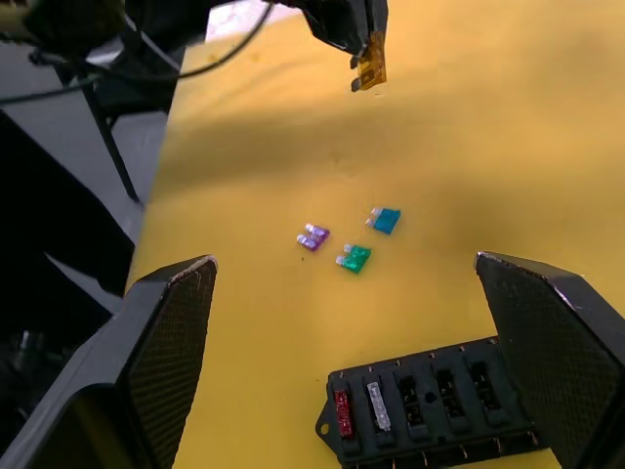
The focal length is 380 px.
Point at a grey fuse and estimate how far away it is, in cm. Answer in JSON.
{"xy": [379, 405], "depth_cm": 16.1}
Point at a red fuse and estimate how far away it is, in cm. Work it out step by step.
Position in the image: (342, 412)
Opposite edges: (340, 391), (347, 437)
Apparent size = sqrt((347 - 340)^2 + (437 - 391)^2) = 47 px
Real size: about 1.9 cm
Distance = focal length * real size / apparent size = 380 * 1.9 / 47 = 15.4 cm
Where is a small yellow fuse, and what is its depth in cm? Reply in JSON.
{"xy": [371, 69], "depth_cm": 18.3}
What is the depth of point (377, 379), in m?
0.170
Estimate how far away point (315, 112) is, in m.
0.335
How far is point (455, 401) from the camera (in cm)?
16.2
